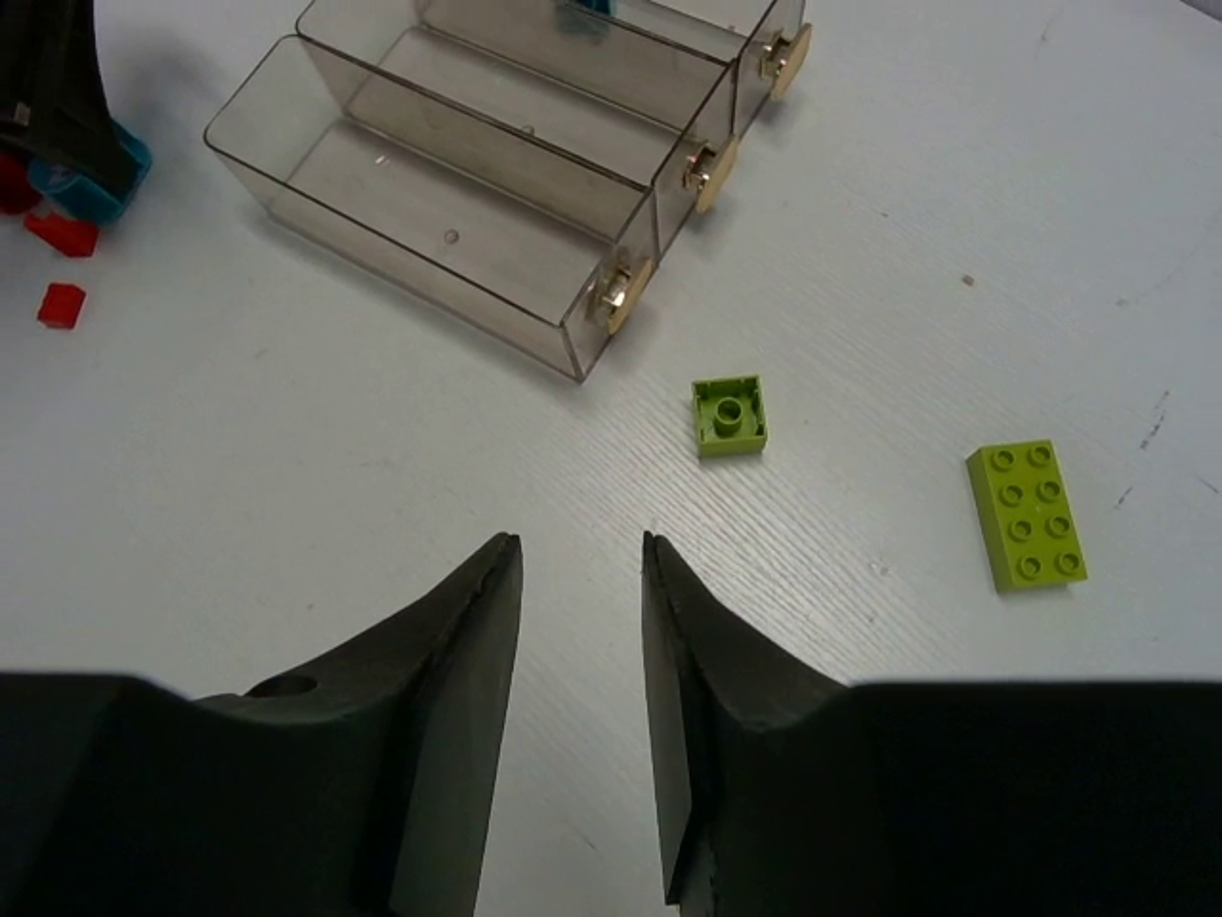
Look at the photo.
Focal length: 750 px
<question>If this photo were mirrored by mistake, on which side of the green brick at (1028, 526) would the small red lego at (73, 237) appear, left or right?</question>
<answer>Right</answer>
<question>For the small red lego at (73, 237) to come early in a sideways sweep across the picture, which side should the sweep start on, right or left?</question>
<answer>Left</answer>
